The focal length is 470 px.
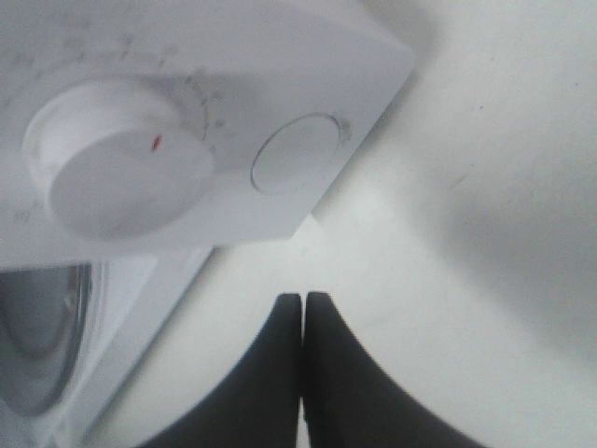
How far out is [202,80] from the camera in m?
0.112

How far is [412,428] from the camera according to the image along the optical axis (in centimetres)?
6.4

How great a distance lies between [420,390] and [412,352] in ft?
0.046

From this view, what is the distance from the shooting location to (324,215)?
20.7cm

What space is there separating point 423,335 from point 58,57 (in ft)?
0.484

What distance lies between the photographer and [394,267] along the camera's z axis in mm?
183

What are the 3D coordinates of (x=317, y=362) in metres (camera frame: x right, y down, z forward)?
(0.004, 0.029, 0.088)

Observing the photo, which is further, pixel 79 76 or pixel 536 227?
pixel 536 227

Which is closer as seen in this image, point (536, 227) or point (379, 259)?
point (536, 227)

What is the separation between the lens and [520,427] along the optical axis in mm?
153

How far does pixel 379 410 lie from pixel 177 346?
24.0 centimetres

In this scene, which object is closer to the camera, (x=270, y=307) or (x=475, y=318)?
(x=475, y=318)

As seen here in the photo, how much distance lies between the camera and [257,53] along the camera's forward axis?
0.116m

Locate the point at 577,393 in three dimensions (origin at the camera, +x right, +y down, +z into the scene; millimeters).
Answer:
(84, 56, 141)

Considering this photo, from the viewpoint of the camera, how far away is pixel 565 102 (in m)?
0.142

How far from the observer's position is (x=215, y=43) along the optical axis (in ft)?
0.350

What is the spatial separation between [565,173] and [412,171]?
0.168 ft
